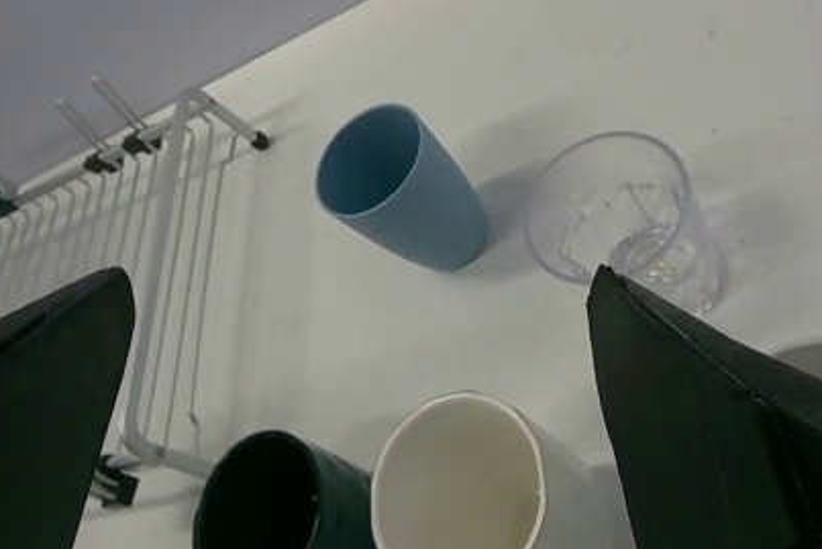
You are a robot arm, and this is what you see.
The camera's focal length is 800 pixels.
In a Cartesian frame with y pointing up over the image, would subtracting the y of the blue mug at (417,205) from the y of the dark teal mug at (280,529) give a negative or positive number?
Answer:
negative
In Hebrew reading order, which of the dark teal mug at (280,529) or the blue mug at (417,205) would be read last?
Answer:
the dark teal mug
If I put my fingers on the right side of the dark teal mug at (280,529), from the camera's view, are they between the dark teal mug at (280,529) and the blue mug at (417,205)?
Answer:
yes
